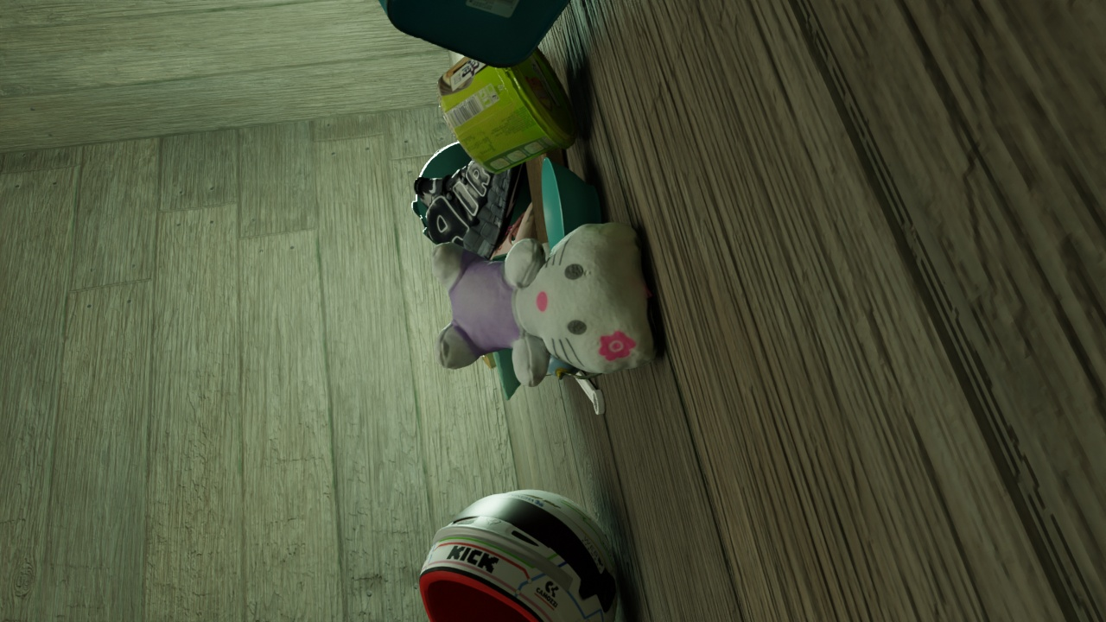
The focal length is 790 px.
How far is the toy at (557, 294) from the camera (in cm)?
69.9
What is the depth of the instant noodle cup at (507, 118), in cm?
83.2
